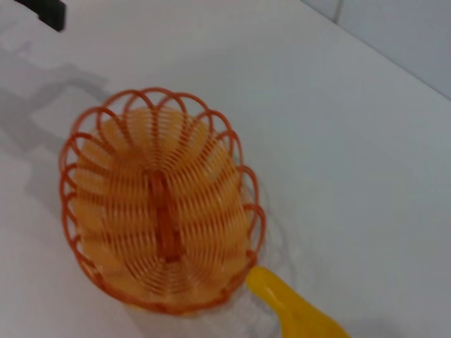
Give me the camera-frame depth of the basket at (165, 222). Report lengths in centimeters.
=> Approximately 29.4 centimeters.
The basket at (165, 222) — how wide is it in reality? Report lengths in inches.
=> Approximately 5.5 inches.
